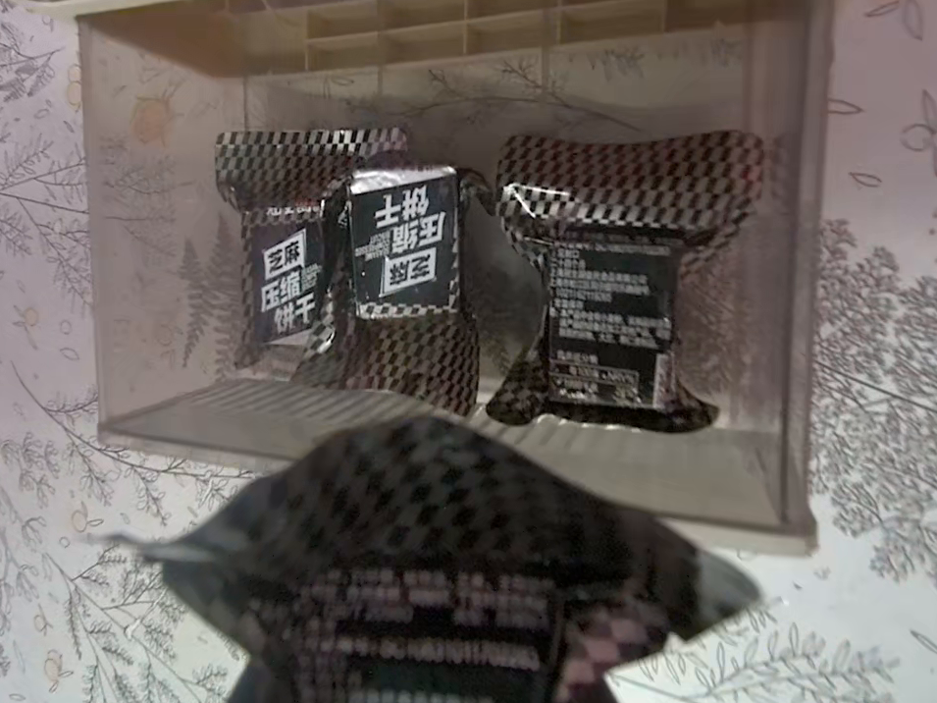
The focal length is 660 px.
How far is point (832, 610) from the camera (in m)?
0.18
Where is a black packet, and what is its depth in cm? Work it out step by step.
Pixel: (614, 217)
Opposite edges: (620, 423), (633, 144)
Span in pixels = √((633 − 620)² + (423 − 144)²) = 279 px
Physical span ≈ 7.2 cm
Depth = focal length × physical span / span in pixels = 660 × 7.2 / 279 = 17.0 cm
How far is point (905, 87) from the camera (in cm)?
17.6
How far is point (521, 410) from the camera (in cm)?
19.1
